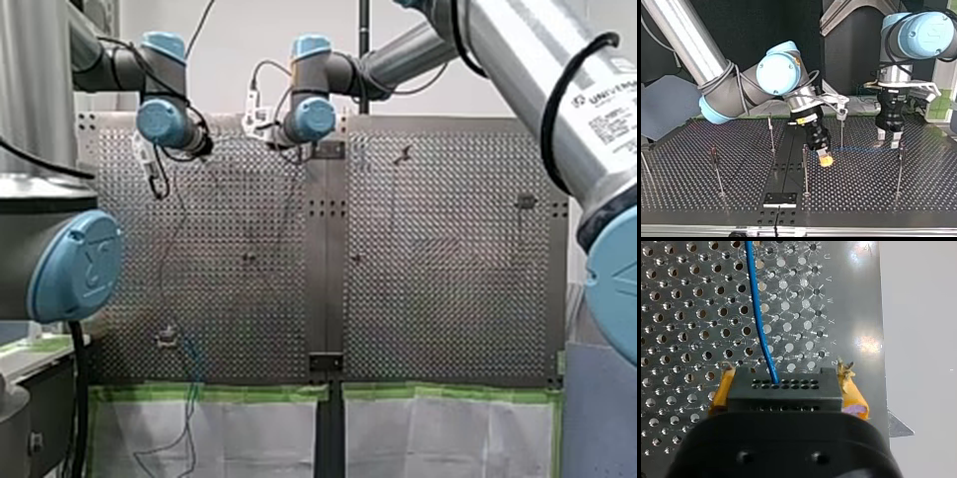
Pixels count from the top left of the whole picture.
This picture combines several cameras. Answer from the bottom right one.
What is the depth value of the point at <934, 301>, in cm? Around 30.0 centimeters.
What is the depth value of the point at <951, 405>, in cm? Around 31.4 centimeters.
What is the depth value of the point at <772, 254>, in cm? Around 27.9 centimeters.
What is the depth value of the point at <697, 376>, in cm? Around 28.6 centimeters.
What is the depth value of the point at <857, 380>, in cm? Around 29.8 centimeters.
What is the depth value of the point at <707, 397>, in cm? Around 28.9 centimeters.
